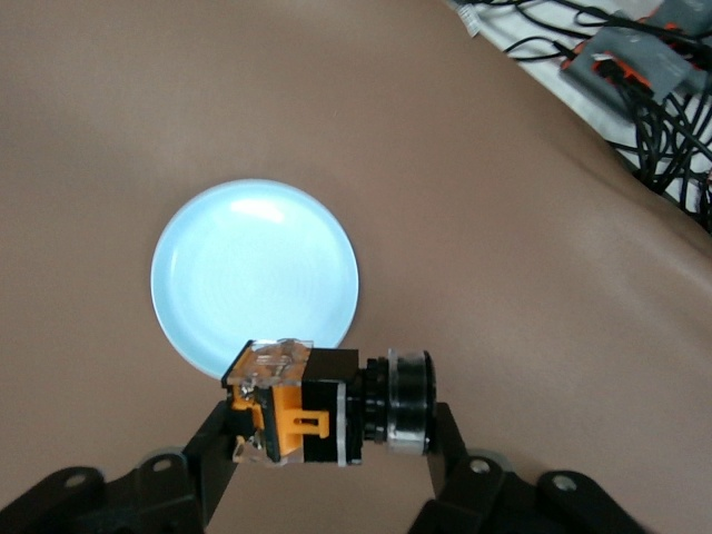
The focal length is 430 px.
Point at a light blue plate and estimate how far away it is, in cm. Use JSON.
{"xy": [256, 261], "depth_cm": 40.4}
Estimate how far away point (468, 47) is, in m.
0.415
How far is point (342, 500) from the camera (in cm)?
43.7
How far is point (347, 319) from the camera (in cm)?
40.8
